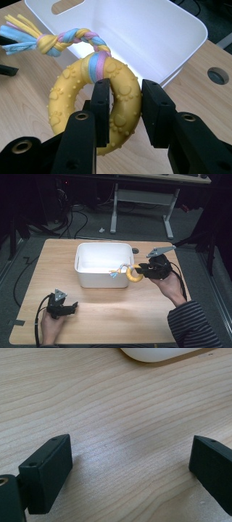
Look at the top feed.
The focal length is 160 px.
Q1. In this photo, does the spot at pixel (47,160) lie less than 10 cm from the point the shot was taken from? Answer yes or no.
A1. yes

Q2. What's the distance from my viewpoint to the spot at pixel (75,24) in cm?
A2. 36.5

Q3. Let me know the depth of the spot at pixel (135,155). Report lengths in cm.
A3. 28.0

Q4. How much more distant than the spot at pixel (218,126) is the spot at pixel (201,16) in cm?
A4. 119.1

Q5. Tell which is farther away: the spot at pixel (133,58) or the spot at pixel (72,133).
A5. spot at pixel (133,58)

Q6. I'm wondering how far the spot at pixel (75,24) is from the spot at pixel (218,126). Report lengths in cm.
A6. 37.8

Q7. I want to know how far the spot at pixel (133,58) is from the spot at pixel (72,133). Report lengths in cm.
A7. 33.1

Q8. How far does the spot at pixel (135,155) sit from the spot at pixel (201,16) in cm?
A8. 165.4

